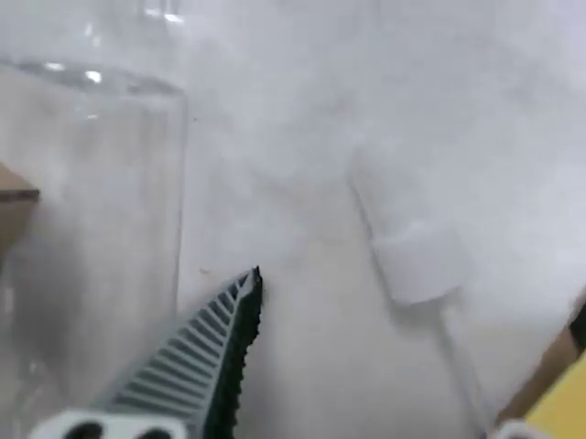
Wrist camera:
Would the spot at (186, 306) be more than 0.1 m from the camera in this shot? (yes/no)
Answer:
Yes
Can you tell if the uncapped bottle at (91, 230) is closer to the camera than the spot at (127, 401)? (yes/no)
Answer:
No
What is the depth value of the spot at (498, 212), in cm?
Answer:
12.5 cm
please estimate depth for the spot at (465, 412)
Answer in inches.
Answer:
5.0 in
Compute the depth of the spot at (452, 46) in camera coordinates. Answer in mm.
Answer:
124 mm
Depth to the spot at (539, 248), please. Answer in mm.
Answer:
125 mm
